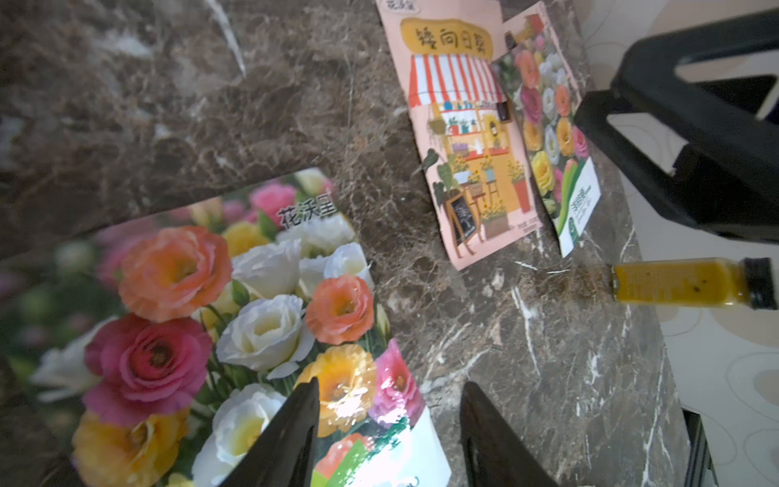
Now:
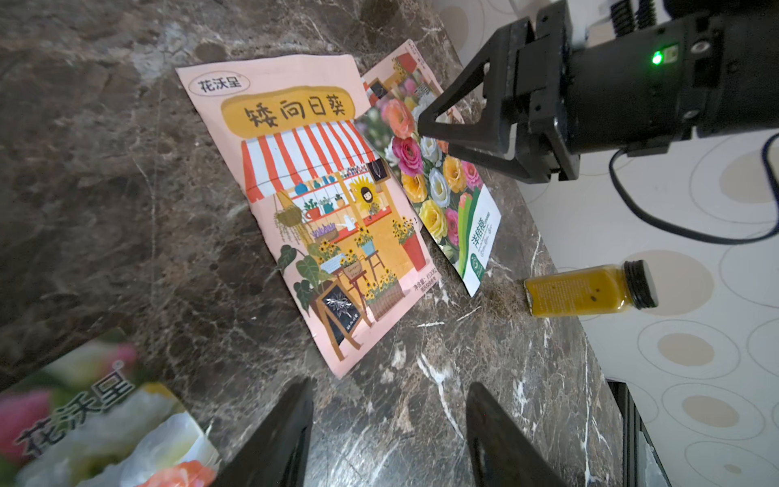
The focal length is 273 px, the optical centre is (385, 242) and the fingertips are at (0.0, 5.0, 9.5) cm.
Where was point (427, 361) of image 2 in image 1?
[519, 295]
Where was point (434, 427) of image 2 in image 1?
[518, 353]
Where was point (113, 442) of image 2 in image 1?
[323, 241]
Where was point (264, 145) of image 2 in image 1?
[426, 62]
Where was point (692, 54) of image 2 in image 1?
out of view
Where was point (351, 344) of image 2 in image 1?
[467, 249]
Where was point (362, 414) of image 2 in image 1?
[466, 311]
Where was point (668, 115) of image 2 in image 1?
out of view
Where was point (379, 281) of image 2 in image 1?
[493, 207]
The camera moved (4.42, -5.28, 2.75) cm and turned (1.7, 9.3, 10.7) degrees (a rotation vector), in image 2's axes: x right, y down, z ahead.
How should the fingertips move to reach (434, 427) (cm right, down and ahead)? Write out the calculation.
In image 1: (518, 353)
Lens distortion: small
Without the rotation = (518, 353) rotated by (-1.7, -9.3, -10.7) degrees = (486, 333)
Parallax in y = 333 - 427 = -94 px
Pixels from centre = 333 - 242 = 91 px
Depth = (focal length · move down - pixels from centre · move ahead) / parallax = (273 · (-5.28) - 91 · 2.75) / (-94) = (-1441.44 - 250.25) / (-94) = -1691.69 / (-94) = 18.0 cm
Right of the camera ≈ 3.2 cm
Down from the camera ≈ 11.4 cm
Offset = (right, down, depth) - fingertips = (3.2, 11.4, 18.0) - (0.0, 5.0, 9.5) = (3.2, 6.4, 8.5) cm
Between the fingers? no
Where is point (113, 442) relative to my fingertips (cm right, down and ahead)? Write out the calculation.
In image 1: (323, 241)
Lens distortion: small
Without the rotation = (323, 241) rotated by (-1.7, -9.3, -10.7) degrees = (276, 266)
Parallax in y = 266 - 442 = -176 px
Pixels from centre = 266 - 242 = 24 px
Depth = (focal length · move down - pixels from centre · move ahead) / parallax = (273 · (-5.28) - 24 · 2.75) / (-176) = (-1441.44 - 66) / (-176) = -1507.44 / (-176) = 8.6 cm
Right of the camera ≈ -8.6 cm
Down from the camera ≈ 5.9 cm
Offset = (right, down, depth) - fingertips = (-8.6, 5.9, 8.6) - (0.0, 5.0, 9.5) = (-8.6, 0.9, -0.9) cm
Between the fingers? no
